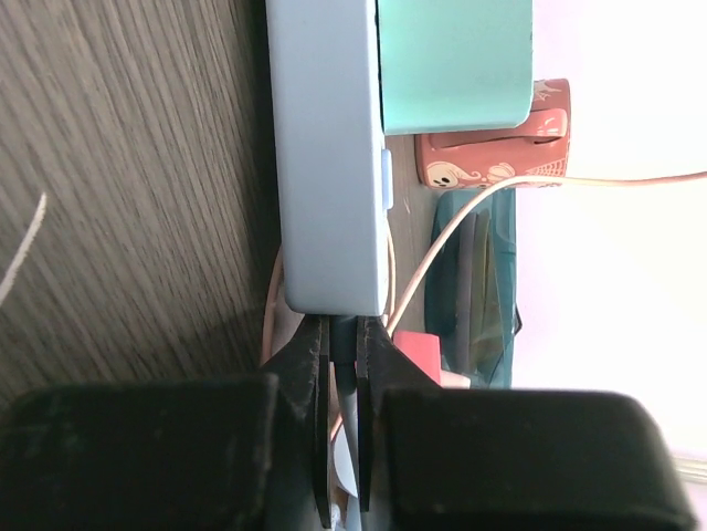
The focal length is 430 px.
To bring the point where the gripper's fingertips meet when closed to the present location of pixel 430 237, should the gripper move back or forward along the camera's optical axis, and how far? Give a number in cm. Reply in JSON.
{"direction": "forward", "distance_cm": 30.3}

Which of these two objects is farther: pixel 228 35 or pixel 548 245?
pixel 548 245

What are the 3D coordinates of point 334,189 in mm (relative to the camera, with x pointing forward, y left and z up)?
(111, 5, 19)

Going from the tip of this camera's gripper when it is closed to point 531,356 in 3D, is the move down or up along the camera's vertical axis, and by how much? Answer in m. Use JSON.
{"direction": "down", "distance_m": 0.153}

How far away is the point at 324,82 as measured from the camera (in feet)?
0.35

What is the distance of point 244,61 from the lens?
0.12 meters

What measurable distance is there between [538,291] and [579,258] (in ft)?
0.29

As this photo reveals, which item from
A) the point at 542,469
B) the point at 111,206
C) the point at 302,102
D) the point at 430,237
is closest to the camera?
the point at 542,469

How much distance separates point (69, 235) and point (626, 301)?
31.04 inches

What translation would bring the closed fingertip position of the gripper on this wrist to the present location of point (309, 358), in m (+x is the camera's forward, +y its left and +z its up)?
(-0.054, 0.007, -0.003)

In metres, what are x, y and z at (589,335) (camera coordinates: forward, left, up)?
(0.743, -0.405, -0.122)

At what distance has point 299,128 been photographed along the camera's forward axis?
11.0 cm

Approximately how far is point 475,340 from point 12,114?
412mm

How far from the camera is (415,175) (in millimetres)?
369

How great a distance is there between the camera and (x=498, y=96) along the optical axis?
0.393 ft

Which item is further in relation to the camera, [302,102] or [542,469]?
[302,102]

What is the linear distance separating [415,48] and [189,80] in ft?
0.19

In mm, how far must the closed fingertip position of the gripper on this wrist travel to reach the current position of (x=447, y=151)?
239

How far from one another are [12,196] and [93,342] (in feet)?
0.09

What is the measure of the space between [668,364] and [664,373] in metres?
0.02

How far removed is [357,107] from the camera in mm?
108

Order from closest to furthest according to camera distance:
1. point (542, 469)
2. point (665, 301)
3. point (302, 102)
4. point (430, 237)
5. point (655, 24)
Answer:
1. point (542, 469)
2. point (302, 102)
3. point (430, 237)
4. point (655, 24)
5. point (665, 301)

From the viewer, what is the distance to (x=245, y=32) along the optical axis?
4.69 inches

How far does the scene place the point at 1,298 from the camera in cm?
6.2

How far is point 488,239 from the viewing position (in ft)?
1.35

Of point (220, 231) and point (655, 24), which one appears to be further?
point (655, 24)

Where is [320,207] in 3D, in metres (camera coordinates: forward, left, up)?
(0.112, 0.009, 0.015)
